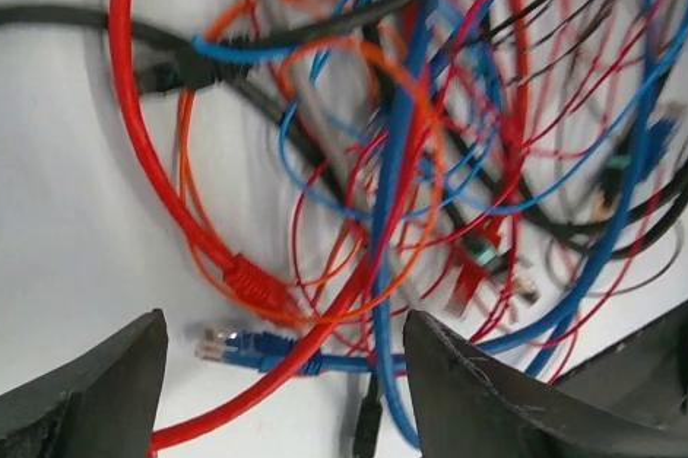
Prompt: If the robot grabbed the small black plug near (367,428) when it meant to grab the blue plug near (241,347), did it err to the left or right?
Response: right

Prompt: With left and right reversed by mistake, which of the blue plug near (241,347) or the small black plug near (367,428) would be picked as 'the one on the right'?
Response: the blue plug

